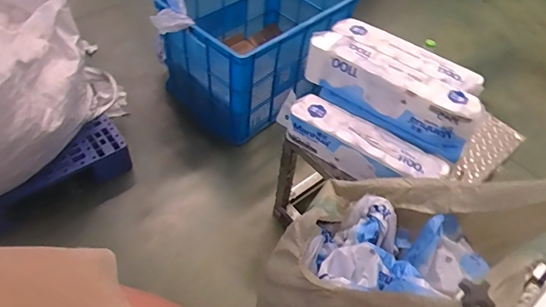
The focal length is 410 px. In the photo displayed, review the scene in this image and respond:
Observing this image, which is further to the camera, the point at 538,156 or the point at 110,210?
the point at 538,156

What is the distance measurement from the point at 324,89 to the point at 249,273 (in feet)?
2.38

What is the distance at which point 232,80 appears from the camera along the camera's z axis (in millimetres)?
1660

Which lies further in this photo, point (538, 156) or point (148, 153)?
point (538, 156)

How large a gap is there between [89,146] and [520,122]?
2126 millimetres

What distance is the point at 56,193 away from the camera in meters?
1.48

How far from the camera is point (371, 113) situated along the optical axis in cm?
119.9

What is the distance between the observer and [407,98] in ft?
3.56

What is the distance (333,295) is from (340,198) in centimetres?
36.9

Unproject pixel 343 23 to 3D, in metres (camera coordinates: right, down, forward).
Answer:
(0.218, -0.404, 1.243)

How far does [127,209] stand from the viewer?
153.8cm

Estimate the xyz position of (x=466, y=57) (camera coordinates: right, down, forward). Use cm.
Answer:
(120.9, -59.9, 251.1)

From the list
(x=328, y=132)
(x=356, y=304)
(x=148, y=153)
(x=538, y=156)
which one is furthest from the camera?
(x=538, y=156)

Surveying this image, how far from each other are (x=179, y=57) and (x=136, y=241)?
2.658ft

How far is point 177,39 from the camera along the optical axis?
5.637ft

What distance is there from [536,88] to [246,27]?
1722 mm

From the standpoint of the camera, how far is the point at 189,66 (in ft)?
5.82

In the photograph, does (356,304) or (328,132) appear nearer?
(356,304)

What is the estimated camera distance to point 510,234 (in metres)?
0.91

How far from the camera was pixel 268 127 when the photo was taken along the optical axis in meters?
1.93

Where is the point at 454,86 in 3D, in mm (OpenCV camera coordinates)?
(499, -184, 1107)

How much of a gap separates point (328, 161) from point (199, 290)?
65.5 cm

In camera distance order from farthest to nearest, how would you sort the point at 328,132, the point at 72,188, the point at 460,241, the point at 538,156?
the point at 538,156 > the point at 72,188 > the point at 328,132 > the point at 460,241
